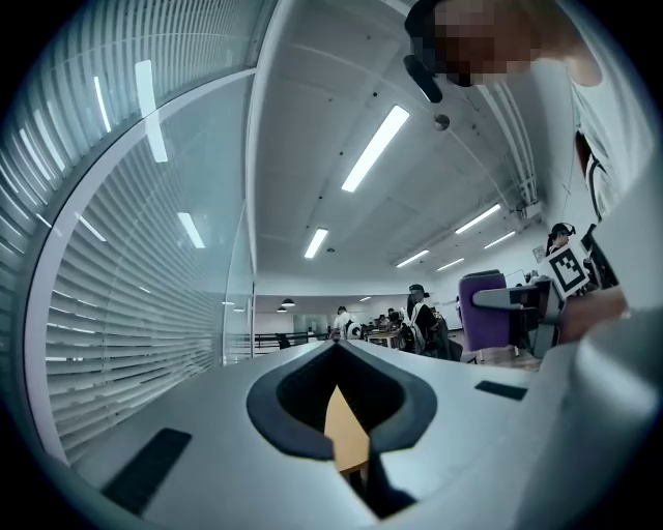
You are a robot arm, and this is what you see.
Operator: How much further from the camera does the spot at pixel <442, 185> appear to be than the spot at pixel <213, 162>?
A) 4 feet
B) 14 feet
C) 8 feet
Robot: C) 8 feet
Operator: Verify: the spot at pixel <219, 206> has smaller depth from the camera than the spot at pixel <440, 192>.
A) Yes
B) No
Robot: A) Yes
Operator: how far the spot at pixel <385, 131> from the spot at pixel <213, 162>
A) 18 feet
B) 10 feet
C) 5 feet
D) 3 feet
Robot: C) 5 feet
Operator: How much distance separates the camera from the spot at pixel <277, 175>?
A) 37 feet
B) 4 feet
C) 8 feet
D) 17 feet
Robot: C) 8 feet
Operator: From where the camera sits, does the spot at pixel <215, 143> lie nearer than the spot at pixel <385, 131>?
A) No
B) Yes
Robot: B) Yes
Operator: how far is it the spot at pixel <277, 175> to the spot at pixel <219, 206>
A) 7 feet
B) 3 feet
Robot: A) 7 feet
